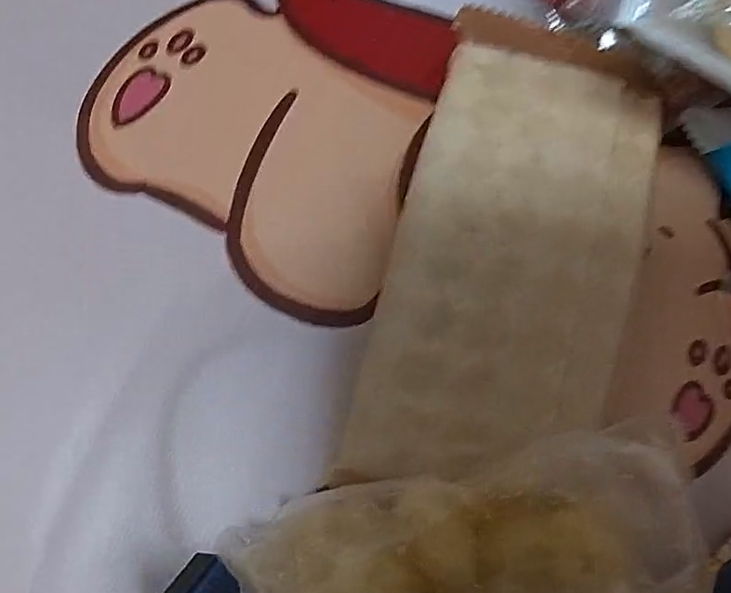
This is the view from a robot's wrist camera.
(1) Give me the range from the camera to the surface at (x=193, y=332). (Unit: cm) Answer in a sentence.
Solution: The z-distance from the camera to the surface at (x=193, y=332) is 13.2 cm.
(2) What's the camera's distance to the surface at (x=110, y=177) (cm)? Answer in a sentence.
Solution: The camera is separated from the surface at (x=110, y=177) by 14.0 cm.
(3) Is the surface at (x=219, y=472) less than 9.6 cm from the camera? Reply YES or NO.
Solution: NO
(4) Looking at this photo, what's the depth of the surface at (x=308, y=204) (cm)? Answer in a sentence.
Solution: The distance from the camera to the surface at (x=308, y=204) is 13.9 cm.
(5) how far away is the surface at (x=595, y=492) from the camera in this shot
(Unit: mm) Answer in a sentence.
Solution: From where the picture was taken, the surface at (x=595, y=492) is about 90 mm away.
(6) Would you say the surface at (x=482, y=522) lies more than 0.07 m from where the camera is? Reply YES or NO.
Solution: YES
